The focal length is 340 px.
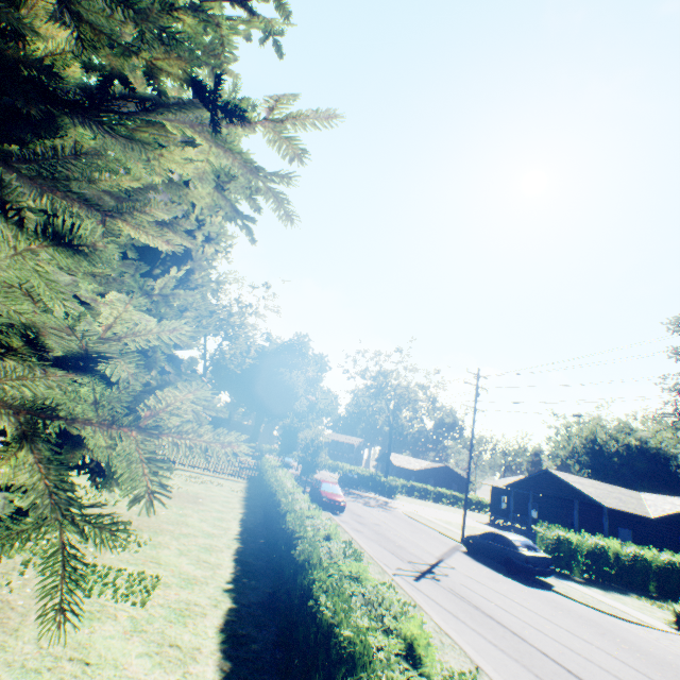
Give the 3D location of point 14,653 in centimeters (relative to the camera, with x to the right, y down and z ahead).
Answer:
(-443, 427, 463)

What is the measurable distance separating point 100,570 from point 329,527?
5061 millimetres

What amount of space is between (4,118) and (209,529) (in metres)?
13.0

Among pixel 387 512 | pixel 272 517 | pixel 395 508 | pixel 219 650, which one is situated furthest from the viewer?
pixel 395 508

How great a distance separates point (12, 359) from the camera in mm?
2373

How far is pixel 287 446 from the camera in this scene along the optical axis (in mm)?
43406

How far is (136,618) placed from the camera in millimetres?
6043

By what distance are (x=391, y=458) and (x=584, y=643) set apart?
58.3 m

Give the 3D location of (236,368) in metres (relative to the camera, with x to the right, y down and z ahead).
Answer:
(-18.86, 5.13, 61.91)

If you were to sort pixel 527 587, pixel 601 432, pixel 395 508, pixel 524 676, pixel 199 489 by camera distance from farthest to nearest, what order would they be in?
pixel 601 432 → pixel 395 508 → pixel 199 489 → pixel 527 587 → pixel 524 676

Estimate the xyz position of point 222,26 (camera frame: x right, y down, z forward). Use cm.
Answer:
(-96, -256, 278)

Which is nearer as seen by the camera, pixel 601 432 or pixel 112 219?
pixel 112 219

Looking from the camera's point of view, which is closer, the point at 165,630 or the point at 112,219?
the point at 112,219

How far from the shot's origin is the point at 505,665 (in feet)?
24.7

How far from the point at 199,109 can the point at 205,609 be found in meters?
8.61

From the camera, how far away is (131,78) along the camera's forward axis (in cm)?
438

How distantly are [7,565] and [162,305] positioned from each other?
6.65 m

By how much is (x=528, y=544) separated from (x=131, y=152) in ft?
72.1

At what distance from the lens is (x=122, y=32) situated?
6.26 meters

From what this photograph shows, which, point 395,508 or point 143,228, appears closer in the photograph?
point 143,228

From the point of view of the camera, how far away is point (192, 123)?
3287mm

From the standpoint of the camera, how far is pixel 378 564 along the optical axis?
41.2 ft

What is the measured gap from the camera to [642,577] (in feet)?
68.1
